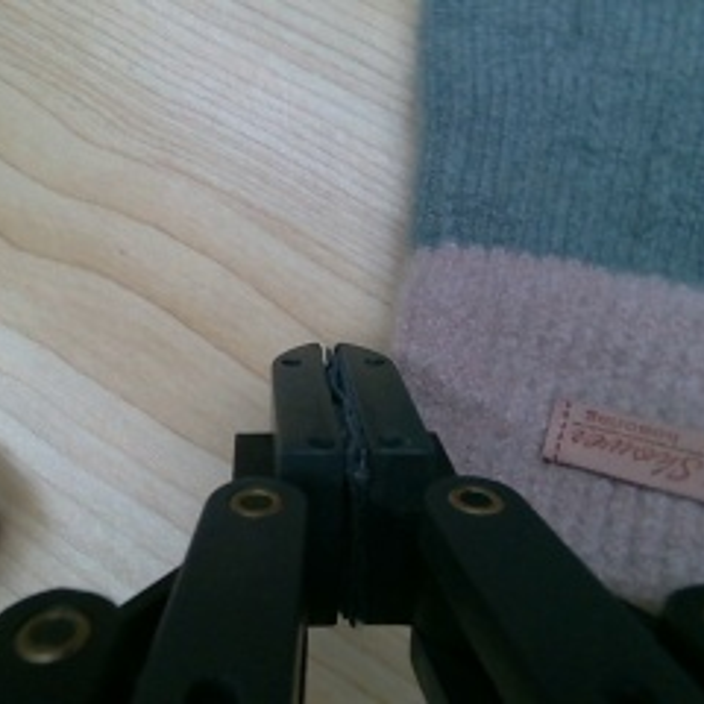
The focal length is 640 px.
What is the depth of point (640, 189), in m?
0.121
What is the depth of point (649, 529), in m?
0.099
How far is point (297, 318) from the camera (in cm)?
12.6
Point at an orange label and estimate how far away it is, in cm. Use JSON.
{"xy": [649, 453], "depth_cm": 11.4}
